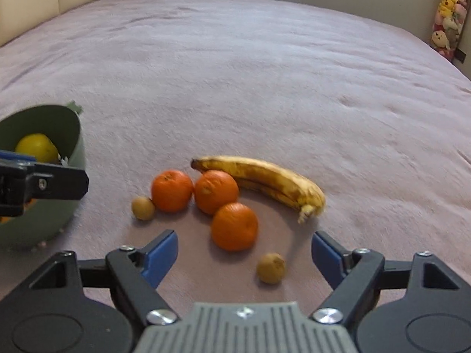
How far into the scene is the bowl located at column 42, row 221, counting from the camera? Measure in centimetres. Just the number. 21.1
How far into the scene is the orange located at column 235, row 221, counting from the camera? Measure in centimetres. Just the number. 25.5
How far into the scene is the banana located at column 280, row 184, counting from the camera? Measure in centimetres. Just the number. 29.9
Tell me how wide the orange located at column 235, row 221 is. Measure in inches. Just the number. 1.7
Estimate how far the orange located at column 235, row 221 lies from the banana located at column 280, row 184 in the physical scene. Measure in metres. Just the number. 0.071
